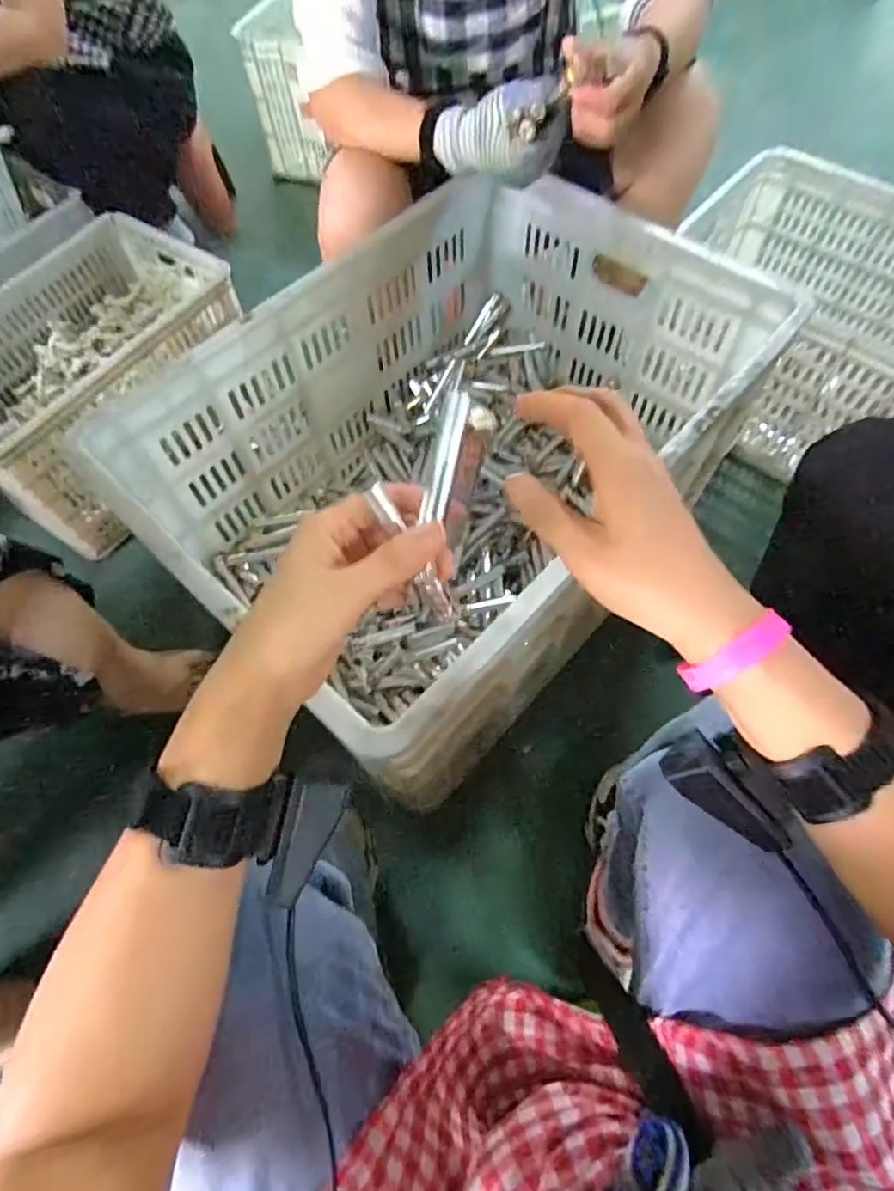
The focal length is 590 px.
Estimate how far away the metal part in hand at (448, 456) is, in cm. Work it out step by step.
Endpoints: (458, 388), (428, 524)
True size ≈ 6.7 cm
Apparent size = √((458 − 428)² + (524 − 388)²) = 139 px
Depth = focal length × true size / apparent size = 590 × 6.7 / 139 = 28.4 cm
